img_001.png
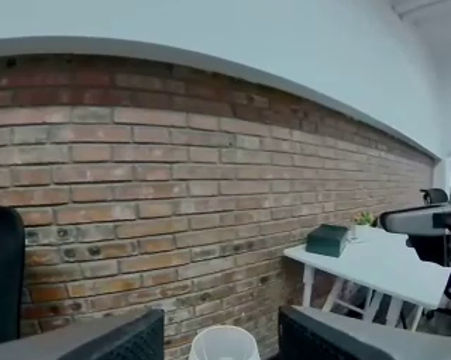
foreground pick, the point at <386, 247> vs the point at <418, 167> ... the point at <386, 247>
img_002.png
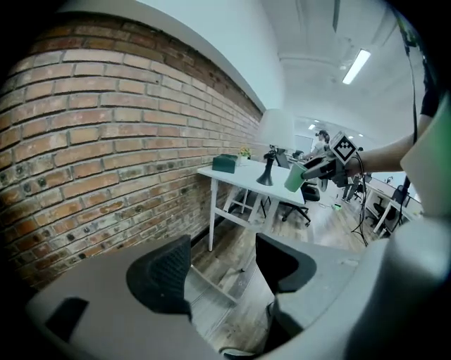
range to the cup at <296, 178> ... 32 cm
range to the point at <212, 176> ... 60 cm
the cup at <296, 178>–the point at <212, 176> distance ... 42 cm
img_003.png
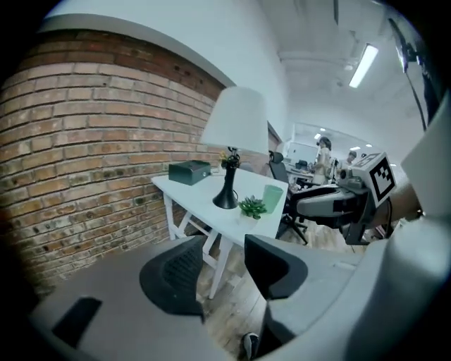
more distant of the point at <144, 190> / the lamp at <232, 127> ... the point at <144, 190>
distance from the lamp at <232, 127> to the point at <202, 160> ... 61 cm
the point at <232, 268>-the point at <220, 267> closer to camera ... the point at <220, 267>
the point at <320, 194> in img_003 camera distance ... 19 cm
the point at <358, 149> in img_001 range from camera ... 124 cm
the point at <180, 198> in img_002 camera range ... 66 cm
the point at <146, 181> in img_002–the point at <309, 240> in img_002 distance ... 183 cm
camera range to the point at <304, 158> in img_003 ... 332 cm
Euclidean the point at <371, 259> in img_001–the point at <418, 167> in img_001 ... 212 cm
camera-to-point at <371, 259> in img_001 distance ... 72 cm
